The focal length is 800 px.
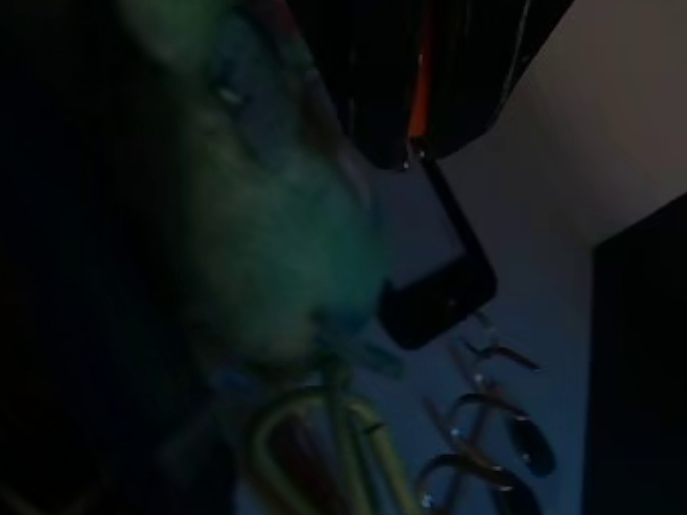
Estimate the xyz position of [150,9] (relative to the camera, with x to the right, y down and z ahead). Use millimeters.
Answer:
(-23, -29, 94)

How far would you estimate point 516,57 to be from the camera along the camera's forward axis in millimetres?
82

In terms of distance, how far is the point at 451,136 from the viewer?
9.5cm

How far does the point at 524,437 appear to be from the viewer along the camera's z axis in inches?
10.12

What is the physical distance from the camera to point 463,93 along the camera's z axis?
0.285ft

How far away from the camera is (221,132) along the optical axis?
10.0cm

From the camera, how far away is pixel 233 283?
0.347 feet

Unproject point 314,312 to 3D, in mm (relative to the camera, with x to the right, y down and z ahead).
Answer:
(-4, 7, 111)

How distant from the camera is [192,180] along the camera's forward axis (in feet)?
0.332

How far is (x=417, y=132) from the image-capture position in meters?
0.096

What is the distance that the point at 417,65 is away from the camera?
0.274 ft

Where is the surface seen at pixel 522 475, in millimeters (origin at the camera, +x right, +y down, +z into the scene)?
(54, 66, 242)
